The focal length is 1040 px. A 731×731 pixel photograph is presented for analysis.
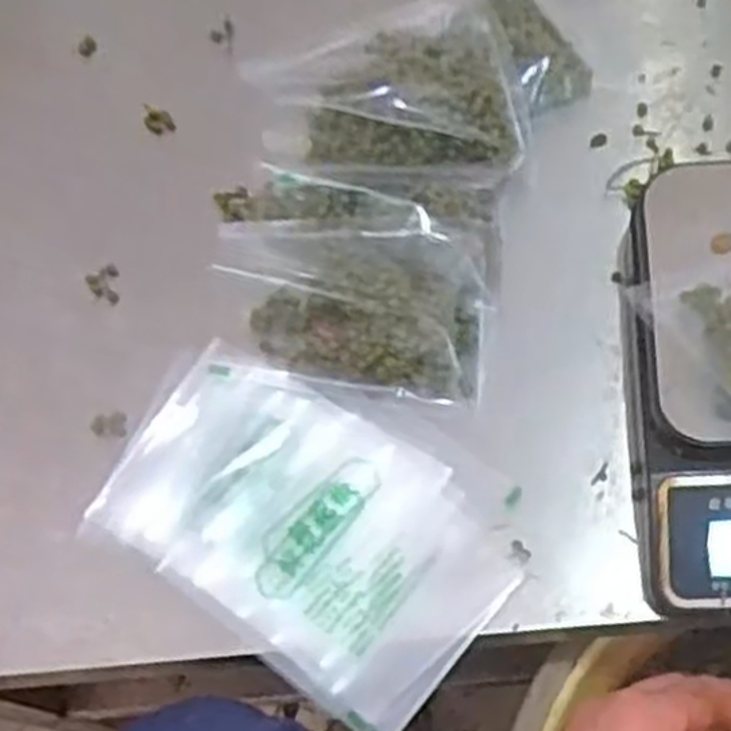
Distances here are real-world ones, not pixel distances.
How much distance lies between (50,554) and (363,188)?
9.39 inches

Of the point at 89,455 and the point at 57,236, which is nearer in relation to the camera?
the point at 89,455

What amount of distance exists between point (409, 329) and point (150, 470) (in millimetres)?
142

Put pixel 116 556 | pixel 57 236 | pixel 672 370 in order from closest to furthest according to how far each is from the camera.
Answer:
pixel 672 370
pixel 116 556
pixel 57 236

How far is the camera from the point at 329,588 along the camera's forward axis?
18.99 inches

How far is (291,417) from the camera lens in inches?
20.54

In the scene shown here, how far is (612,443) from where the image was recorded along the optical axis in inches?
19.65

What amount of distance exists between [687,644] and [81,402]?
400mm

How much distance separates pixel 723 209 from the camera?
1.602 feet

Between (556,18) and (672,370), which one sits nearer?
(672,370)

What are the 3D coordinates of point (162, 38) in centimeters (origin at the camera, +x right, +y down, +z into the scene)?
(-11.1, -18.1, 66.5)

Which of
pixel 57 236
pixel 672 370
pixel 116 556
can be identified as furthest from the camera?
pixel 57 236

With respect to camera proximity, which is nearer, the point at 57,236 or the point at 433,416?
the point at 433,416

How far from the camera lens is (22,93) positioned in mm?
655

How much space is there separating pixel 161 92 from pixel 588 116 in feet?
0.80

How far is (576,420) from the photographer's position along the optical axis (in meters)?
0.51

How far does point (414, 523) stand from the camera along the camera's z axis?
48.8cm

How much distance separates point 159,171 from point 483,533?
287 mm

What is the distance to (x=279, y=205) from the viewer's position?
0.58 meters

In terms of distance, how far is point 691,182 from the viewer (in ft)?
1.63

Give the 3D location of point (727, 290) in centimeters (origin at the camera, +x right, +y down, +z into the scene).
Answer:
(16.3, -3.3, 46.1)

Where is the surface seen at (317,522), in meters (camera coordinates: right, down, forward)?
(-0.022, 0.076, 0.497)

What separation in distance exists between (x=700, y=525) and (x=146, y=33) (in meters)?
0.43
